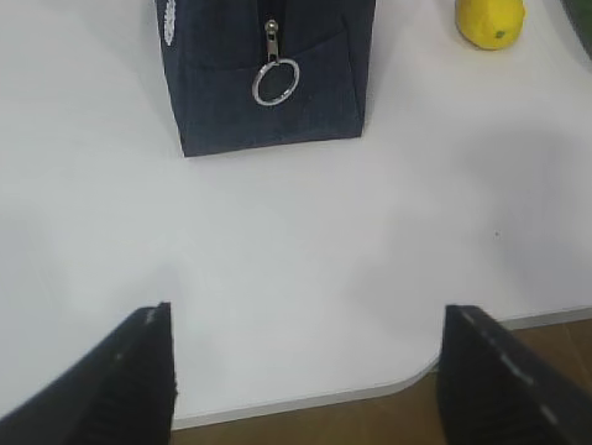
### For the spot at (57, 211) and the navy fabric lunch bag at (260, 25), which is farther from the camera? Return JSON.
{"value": "spot at (57, 211)"}

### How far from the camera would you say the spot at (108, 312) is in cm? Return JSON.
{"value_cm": 37.7}

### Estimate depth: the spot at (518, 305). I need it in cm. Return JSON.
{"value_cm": 37.2}

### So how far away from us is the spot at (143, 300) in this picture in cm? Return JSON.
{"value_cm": 38.0}

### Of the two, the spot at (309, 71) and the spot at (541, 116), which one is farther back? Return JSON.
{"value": "spot at (541, 116)"}

